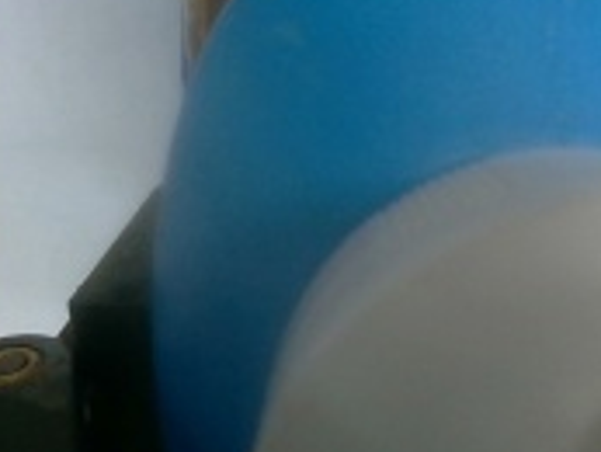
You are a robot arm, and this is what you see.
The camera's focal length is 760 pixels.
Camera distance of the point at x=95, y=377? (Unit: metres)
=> 0.097
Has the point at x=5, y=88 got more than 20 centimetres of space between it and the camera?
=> yes
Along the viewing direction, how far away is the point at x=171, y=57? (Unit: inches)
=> 14.7
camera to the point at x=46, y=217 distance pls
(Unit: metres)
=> 0.397
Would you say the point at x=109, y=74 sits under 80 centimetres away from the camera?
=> yes
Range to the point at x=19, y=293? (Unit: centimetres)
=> 40.9
